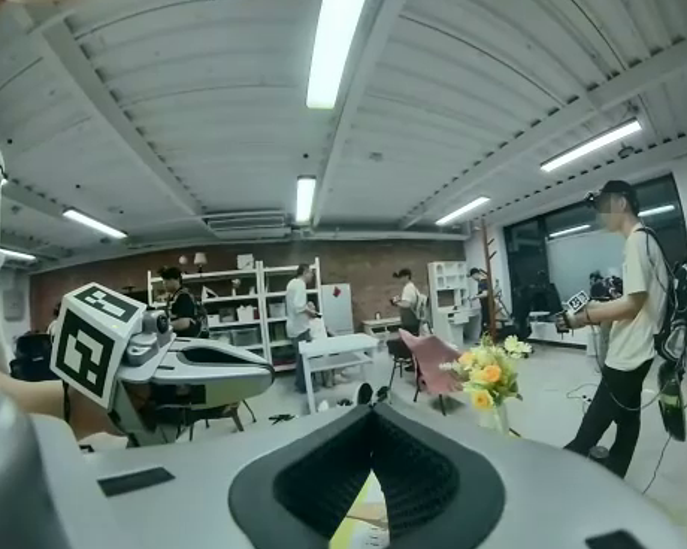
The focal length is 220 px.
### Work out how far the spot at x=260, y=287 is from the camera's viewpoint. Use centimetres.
Approx. 366 centimetres.

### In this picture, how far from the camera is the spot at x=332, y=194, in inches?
Approx. 138 inches.

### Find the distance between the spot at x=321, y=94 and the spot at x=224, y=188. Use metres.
Approx. 2.28 metres.

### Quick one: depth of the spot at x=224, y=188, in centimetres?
Approx. 296 centimetres.

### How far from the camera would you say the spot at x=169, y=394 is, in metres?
Approx. 0.15 metres.

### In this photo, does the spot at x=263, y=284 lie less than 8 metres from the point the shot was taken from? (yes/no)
Yes.

